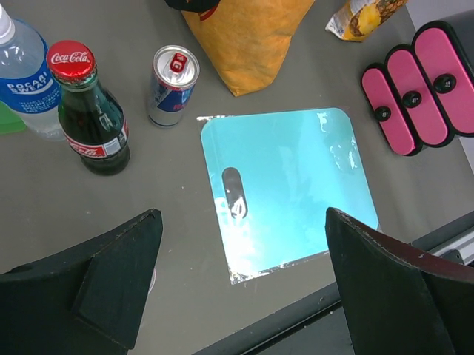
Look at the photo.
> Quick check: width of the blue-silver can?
Approximately 2.0 inches.
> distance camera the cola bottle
9.0 inches, roughly.
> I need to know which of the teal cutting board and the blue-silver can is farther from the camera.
The teal cutting board is more distant.
